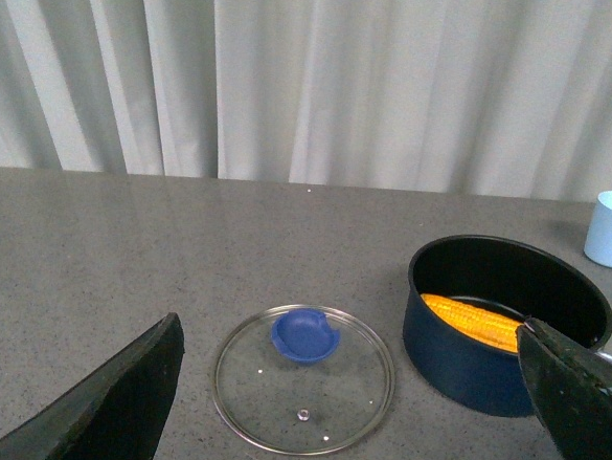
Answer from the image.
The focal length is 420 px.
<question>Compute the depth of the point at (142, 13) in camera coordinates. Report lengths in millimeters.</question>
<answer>Approximately 633 mm.</answer>
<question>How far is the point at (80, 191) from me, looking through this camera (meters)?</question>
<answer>It's 0.721 m away.</answer>
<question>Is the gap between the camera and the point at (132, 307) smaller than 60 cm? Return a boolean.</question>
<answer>True</answer>
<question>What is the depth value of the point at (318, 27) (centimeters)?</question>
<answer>60.0 cm or so.</answer>
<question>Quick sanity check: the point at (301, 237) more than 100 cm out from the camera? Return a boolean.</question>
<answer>False</answer>
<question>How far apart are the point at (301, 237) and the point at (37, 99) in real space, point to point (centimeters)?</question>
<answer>About 54.1 cm, straight-line.</answer>
